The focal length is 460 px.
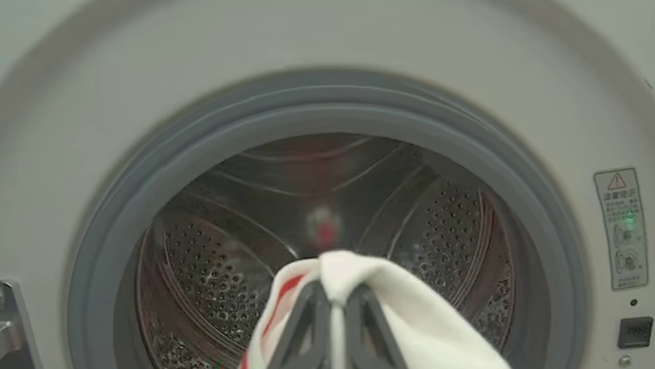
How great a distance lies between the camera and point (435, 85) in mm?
242

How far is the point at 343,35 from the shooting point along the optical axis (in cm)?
23.6

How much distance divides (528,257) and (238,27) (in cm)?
20.4

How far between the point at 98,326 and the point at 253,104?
0.154m

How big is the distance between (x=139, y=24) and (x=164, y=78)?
0.026m

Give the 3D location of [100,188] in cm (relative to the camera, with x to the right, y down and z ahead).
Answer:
(-12.1, 0.3, 25.0)

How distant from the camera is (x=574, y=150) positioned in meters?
0.252

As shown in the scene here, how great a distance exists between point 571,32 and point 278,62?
14.5cm

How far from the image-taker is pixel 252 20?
233 mm

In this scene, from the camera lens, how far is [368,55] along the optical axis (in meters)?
0.238

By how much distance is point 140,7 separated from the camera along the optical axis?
22.7 cm

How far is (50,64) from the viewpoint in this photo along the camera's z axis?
23.3cm

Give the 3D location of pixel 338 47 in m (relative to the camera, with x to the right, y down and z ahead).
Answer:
(0.006, -0.065, 0.237)

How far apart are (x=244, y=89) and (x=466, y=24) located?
0.115 meters

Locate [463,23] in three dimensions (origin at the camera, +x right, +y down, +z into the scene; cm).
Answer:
(6.7, -7.7, 23.5)

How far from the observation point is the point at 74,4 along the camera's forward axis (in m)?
0.224

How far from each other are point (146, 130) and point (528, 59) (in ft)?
0.650

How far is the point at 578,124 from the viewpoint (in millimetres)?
249
